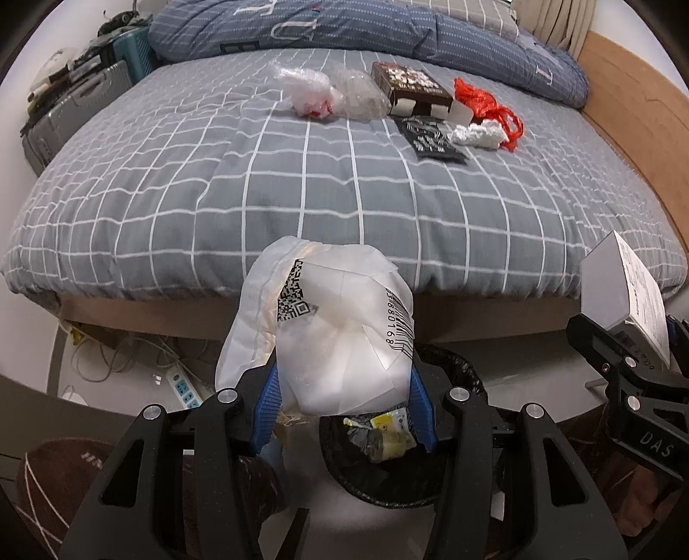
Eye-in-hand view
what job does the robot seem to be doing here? tidying up rubbish into a bin
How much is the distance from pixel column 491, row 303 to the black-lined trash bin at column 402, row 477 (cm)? From pixel column 491, row 303 to the black-lined trash bin at column 402, row 477 it is 35.4 cm.
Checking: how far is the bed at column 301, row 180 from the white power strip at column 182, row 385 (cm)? A string stretched from the bed at column 301, row 180 to the white power strip at column 182, row 385 would measure 62.8 cm.
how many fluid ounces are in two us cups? there are 16 us fluid ounces in two us cups.
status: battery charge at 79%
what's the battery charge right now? it's at 79%
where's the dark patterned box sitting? it's on top of the bed, next to some crumpled bags.
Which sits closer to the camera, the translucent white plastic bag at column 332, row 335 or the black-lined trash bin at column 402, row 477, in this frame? From the camera's viewpoint, the closer of the translucent white plastic bag at column 332, row 335 and the black-lined trash bin at column 402, row 477 is the translucent white plastic bag.
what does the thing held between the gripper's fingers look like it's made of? it looks like it's made of thin white plastic.
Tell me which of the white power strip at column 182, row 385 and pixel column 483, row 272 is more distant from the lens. Measured from the camera, the farther of the white power strip at column 182, row 385 and pixel column 483, row 272 is the white power strip at column 182, row 385.
